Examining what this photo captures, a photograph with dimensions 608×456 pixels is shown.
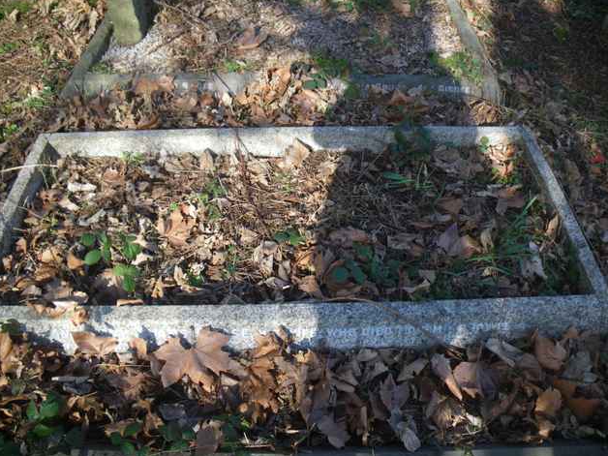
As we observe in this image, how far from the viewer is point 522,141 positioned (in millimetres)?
2821

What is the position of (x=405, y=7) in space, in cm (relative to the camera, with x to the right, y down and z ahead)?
(82, -180, 388)

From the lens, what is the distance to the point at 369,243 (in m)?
2.45

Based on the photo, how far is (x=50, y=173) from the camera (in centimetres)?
283

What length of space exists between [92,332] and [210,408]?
634 millimetres

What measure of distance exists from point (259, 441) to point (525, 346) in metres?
1.23

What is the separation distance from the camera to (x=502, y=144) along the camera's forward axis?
2889mm

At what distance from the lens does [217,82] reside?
3291 mm

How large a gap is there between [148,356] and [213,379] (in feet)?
1.05

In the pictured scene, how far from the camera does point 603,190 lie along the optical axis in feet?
9.54

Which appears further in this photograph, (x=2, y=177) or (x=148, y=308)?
(x=2, y=177)

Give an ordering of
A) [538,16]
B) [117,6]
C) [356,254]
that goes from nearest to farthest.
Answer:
[356,254] → [117,6] → [538,16]

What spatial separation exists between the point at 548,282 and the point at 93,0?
423 centimetres

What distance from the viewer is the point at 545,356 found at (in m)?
2.05

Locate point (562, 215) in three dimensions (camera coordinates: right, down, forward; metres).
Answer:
(1.33, -0.06, 2.45)

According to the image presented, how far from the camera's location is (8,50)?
3.93 meters

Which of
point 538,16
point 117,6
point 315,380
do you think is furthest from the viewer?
point 538,16

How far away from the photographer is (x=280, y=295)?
88.8 inches

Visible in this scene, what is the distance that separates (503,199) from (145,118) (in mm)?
2256

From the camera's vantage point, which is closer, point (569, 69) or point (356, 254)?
point (356, 254)

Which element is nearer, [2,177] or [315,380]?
[315,380]

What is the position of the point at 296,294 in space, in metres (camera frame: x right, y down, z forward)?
(-0.03, 0.32, 2.29)

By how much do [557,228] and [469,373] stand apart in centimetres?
96
